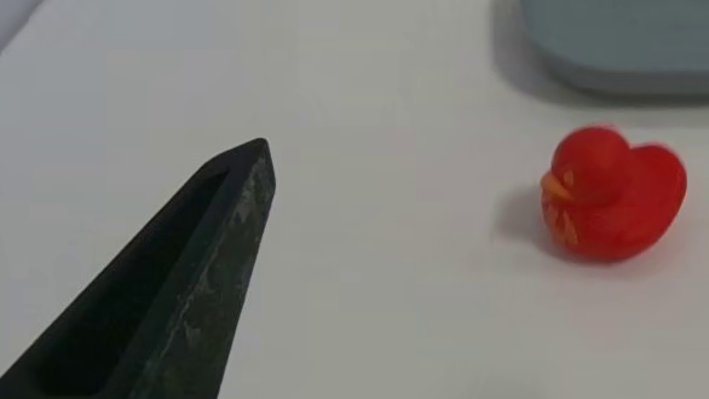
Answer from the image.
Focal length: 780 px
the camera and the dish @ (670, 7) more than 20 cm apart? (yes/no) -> yes
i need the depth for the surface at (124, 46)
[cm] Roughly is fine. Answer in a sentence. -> Looking through the camera, the surface at (124, 46) is about 40 cm away.
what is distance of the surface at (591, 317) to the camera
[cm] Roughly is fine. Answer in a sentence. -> The range from the camera to the surface at (591, 317) is 24 cm.
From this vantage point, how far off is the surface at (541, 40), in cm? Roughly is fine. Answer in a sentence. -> Seen from the camera, the surface at (541, 40) lies at a depth of 32 cm.
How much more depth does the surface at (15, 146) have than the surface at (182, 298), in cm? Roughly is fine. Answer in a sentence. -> Compared with the surface at (182, 298), the surface at (15, 146) is farther from the lens by 26 cm.
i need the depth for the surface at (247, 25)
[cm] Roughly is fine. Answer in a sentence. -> Along the camera's viewing axis, the surface at (247, 25) is 40 cm out.
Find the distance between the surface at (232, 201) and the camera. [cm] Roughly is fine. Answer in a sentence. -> Looking through the camera, the surface at (232, 201) is about 11 cm away.
